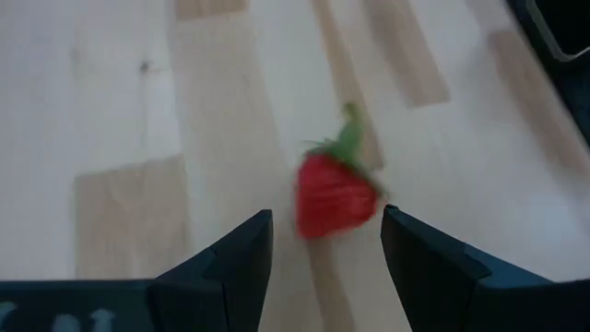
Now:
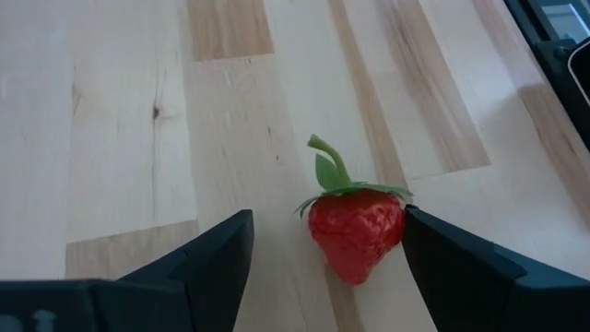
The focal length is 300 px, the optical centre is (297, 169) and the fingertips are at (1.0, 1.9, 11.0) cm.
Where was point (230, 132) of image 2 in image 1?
[210, 80]
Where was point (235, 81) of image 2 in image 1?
[214, 36]
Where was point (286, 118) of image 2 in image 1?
[258, 66]
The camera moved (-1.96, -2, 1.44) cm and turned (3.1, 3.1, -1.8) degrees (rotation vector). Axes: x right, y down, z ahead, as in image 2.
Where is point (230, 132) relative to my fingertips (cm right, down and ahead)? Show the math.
In image 1: (210, 80)
Lens distortion: small
With the camera's turn undone = (210, 80) rotated by (-3.1, -3.1, 1.8) degrees = (196, 93)
Shift in y = 93 − 132 = -39 px
Pixels from centre = 93 − 169 = -76 px
Depth = (focal length × move down − pixels from centre × move ahead) ÷ shift = (300 × (-2) − (-76) × 1.44) ÷ (-39) = (-600 − (-109.44)) ÷ (-39) = -490.56 ÷ (-39) = 12.6 cm
Right of the camera = (x − centre x) × depth ÷ focal length = (230 − 297) × 12.6 ÷ 300 = -2.8 cm
Down from the camera = (y − centre y) × depth ÷ focal length = (132 − 169) × 12.6 ÷ 300 = -1.6 cm
Offset = (right, down, depth) − fingertips = (-2.8, -1.6, 12.6) − (1.0, 1.9, 11.0) = (-3.8, -3.5, 1.6) cm
Between the fingers? no
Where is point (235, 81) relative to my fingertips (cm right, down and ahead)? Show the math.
In image 1: (214, 36)
Lens distortion: small
With the camera's turn undone = (214, 36) rotated by (-3.1, -3.1, 1.8) degrees = (202, 50)
Shift in x = 202 − 235 = -33 px
Pixels from centre = 202 − 297 = -95 px
Depth = (focal length × move right − pixels from centre × move ahead) ÷ shift = (300 × (-1.96) − (-95) × 1.44) ÷ (-33) = (-588 − (-136.8)) ÷ (-33) = -451.2 ÷ (-33) = 13.7 cm
Right of the camera = (x − centre x) × depth ÷ focal length = (235 − 297) × 13.7 ÷ 300 = -2.8 cm
Down from the camera = (y − centre y) × depth ÷ focal length = (81 − 169) × 13.7 ÷ 300 = -4.0 cm
Offset = (right, down, depth) − fingertips = (-2.8, -4.0, 13.7) − (1.0, 1.9, 11.0) = (-3.8, -5.9, 2.7) cm
Between the fingers? no
